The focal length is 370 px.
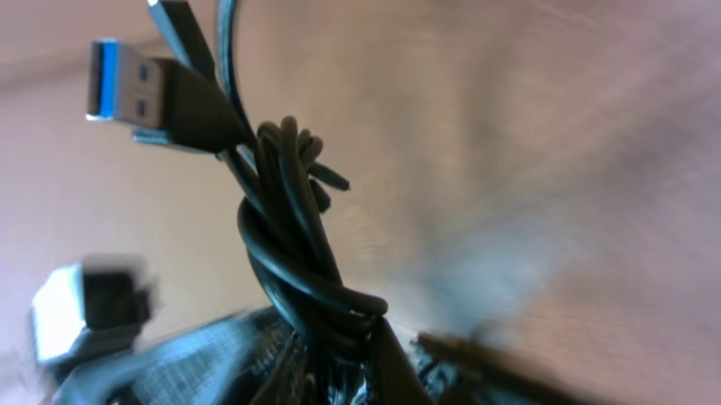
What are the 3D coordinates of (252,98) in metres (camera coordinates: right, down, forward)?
(-0.171, -0.168, 0.599)

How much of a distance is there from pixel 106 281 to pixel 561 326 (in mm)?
290

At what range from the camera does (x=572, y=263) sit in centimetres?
21.3

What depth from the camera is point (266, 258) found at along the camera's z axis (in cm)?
9.3

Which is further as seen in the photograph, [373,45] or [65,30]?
[65,30]

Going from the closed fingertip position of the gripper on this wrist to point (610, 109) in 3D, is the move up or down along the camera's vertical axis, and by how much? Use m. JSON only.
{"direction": "up", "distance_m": 0.074}

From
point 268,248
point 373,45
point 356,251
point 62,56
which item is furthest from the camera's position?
point 62,56

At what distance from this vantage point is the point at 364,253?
526 millimetres

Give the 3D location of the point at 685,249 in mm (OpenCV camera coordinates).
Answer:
(142, 21, 157)

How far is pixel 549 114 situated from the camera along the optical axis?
0.178 metres

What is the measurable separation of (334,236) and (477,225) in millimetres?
367

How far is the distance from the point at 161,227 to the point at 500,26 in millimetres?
834

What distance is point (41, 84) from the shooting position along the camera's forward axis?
810 millimetres

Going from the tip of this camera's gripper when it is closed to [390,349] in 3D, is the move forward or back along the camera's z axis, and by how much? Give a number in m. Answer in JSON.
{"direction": "back", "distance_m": 0.022}

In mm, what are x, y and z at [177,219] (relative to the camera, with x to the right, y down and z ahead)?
(-411, 44, 833)

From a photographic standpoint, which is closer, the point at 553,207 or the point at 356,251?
the point at 553,207

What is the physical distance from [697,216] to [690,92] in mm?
52

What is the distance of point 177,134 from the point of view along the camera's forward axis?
9.5 centimetres

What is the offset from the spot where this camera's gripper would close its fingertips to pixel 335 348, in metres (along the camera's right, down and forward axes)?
(-0.005, -0.001, -0.011)

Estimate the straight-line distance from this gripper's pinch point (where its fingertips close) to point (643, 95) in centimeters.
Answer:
14.3

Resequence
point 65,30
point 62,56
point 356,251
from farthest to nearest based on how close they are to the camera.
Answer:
1. point 62,56
2. point 65,30
3. point 356,251

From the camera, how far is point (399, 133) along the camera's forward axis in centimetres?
29.5

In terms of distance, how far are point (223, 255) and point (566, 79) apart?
0.810 meters

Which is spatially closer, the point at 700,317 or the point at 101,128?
the point at 700,317

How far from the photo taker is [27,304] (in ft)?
2.357

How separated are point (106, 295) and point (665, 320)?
0.297 m

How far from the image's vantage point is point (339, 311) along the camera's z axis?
0.296 feet
